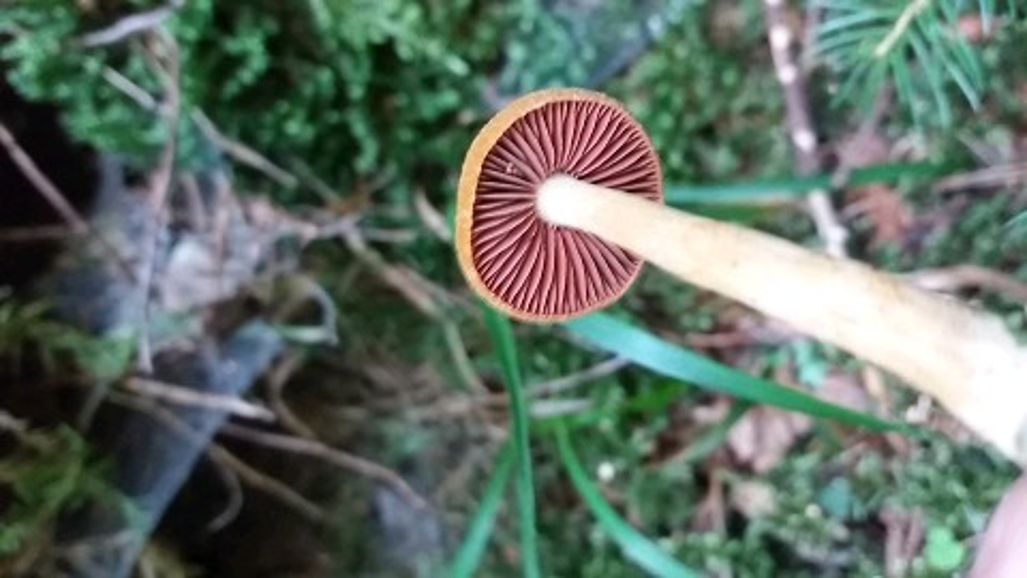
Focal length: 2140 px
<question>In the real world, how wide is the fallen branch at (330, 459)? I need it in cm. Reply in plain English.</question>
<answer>For the fallen branch at (330, 459), the width is 0.3 cm.</answer>
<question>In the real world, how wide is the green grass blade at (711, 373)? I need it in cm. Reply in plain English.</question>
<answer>For the green grass blade at (711, 373), the width is 0.5 cm.</answer>
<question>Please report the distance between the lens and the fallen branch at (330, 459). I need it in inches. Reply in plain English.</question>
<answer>The camera sees the fallen branch at (330, 459) at a depth of 16.3 in.</answer>
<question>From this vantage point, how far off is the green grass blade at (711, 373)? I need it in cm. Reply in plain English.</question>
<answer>The depth of the green grass blade at (711, 373) is 37.9 cm.</answer>
